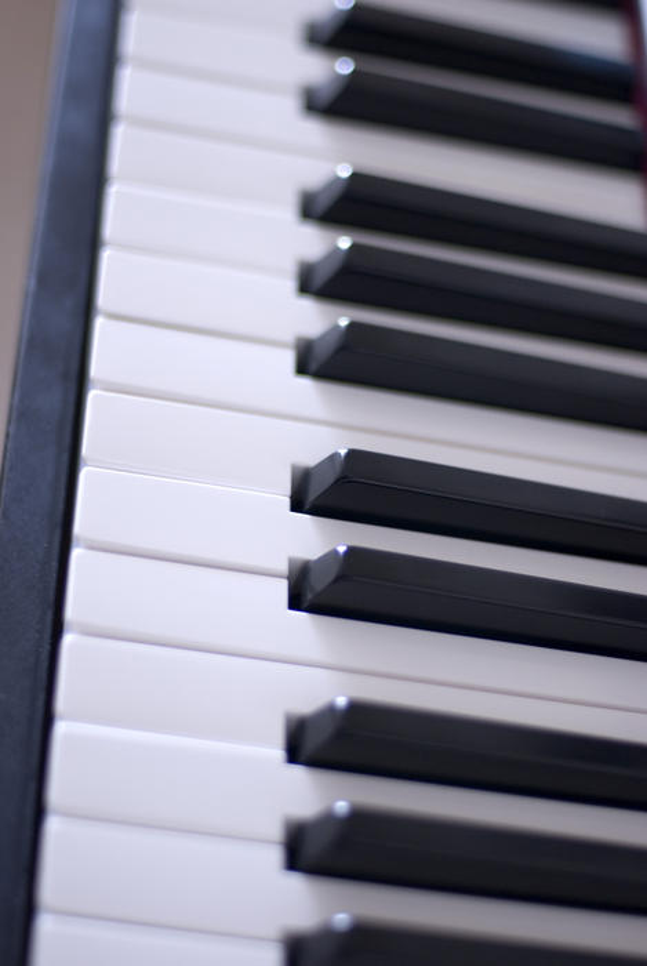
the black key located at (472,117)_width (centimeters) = 1.2
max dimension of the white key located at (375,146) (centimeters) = 14.0
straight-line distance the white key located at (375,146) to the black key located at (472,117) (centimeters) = 2.8
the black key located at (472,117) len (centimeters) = 9.0
